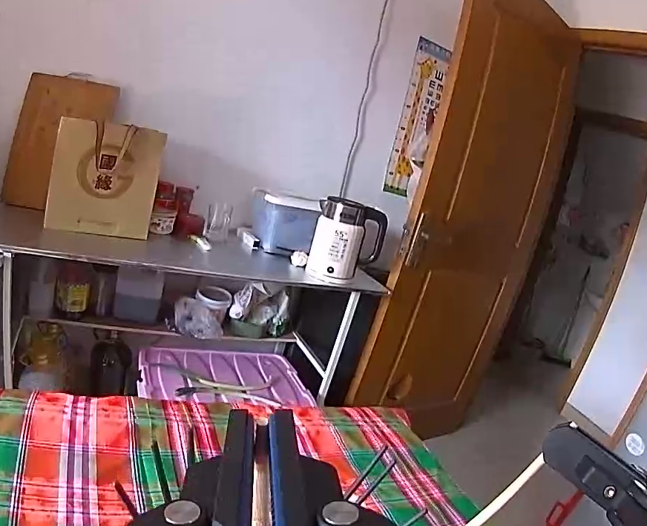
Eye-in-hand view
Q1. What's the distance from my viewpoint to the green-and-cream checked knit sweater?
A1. I can't spot any green-and-cream checked knit sweater.

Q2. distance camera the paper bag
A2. The depth is 1.14 m.

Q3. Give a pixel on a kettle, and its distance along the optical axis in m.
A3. <344, 242>, 1.32 m

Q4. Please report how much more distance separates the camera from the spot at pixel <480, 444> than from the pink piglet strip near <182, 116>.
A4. I can't find the pink piglet strip in this picture.

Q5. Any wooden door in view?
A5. Yes

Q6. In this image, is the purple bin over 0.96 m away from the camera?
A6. Yes

